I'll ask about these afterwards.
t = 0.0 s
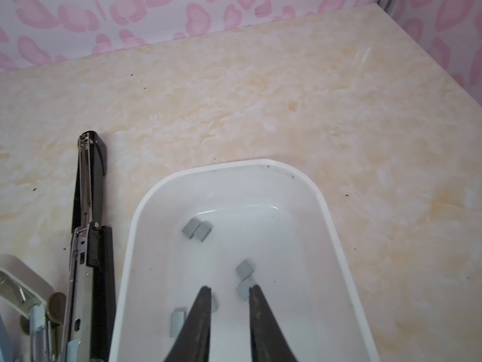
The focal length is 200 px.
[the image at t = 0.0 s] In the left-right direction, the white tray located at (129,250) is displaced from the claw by 7.9 cm to the left.
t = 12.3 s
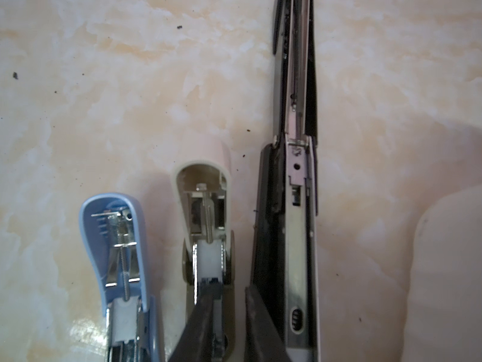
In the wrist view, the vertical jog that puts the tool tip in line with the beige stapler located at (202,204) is 4.1 cm up.
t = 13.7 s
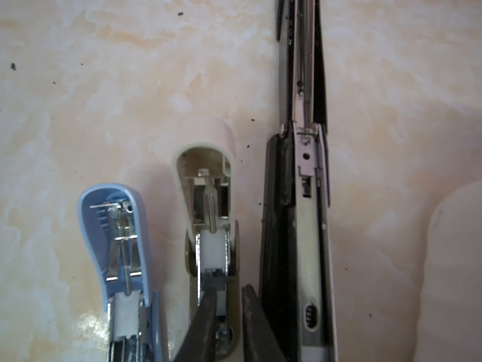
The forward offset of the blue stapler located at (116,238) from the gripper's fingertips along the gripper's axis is 1.9 cm.
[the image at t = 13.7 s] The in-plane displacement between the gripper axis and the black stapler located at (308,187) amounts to 4.2 cm to the right and 3.8 cm up.
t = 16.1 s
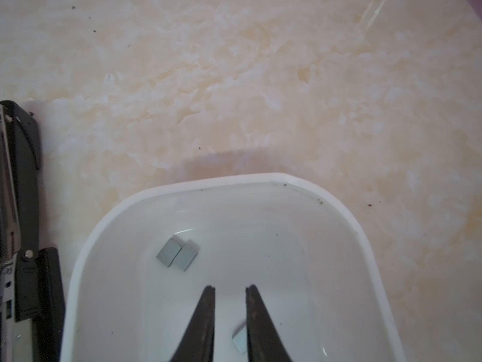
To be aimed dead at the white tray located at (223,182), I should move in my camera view up.
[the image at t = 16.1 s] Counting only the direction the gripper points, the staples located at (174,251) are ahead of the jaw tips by 6.4 cm.
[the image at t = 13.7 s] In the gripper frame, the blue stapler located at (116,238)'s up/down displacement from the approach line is 1.6 cm up.
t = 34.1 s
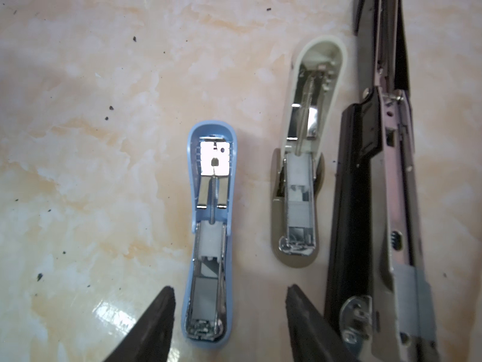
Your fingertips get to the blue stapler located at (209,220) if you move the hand 1.0 cm to the left, 1.6 cm up and 3.4 cm forward.
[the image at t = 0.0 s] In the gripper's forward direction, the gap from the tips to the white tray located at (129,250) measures 6.2 cm.
